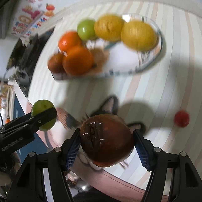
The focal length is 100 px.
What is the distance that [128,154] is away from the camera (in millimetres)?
89

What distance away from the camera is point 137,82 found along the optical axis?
0.15 m

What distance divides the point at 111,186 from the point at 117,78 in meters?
0.23

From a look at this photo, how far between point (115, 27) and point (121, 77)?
0.307 ft

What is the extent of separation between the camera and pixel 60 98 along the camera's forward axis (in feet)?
0.79

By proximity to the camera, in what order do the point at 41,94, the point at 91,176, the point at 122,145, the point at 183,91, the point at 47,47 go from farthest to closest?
the point at 47,47 → the point at 41,94 → the point at 91,176 → the point at 183,91 → the point at 122,145

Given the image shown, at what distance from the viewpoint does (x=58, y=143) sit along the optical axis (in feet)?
0.77

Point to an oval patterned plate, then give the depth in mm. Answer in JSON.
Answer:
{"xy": [123, 62], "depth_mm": 157}

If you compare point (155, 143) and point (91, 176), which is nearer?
point (155, 143)

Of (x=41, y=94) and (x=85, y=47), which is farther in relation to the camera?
(x=41, y=94)

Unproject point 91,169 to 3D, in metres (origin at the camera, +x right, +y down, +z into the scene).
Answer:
(-0.024, 0.154, 0.177)

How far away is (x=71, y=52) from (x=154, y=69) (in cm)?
14.7

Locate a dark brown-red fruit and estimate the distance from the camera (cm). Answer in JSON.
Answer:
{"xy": [106, 139], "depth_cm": 8.0}

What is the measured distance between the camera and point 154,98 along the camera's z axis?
135 millimetres

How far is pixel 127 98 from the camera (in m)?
0.16

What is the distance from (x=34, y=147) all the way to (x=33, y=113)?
1.58 m

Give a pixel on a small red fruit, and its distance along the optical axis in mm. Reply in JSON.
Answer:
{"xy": [181, 119], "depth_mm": 98}

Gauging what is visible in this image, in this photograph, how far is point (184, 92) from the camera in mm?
111

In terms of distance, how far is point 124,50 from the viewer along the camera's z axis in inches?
6.28

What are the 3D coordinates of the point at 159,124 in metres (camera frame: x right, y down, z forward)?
(0.092, 0.037, 0.127)
